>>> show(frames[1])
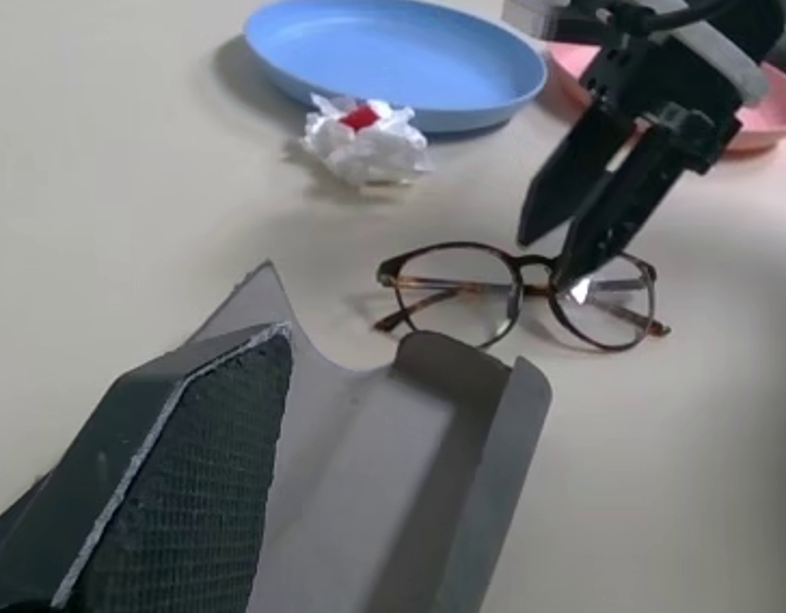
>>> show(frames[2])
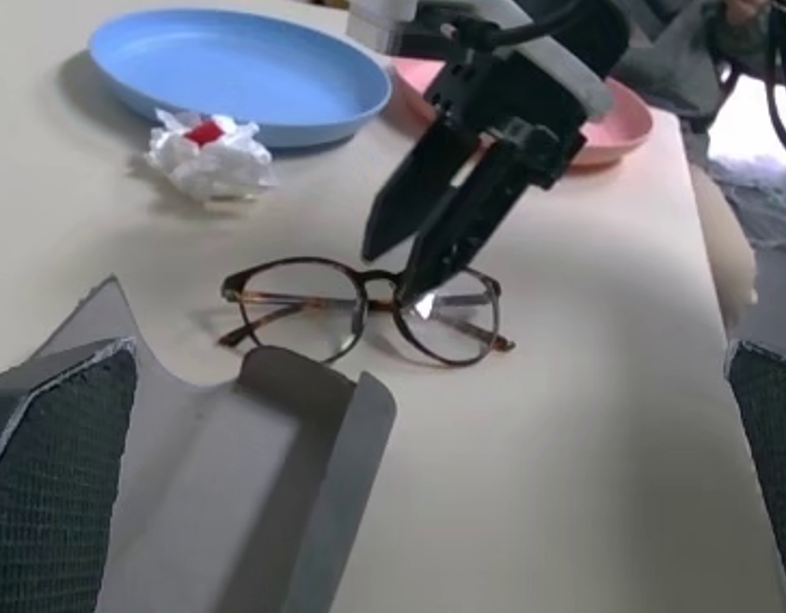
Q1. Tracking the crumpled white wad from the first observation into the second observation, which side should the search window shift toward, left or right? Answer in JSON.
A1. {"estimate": "left"}

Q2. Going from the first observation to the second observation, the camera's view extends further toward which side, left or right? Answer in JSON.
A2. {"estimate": "right"}

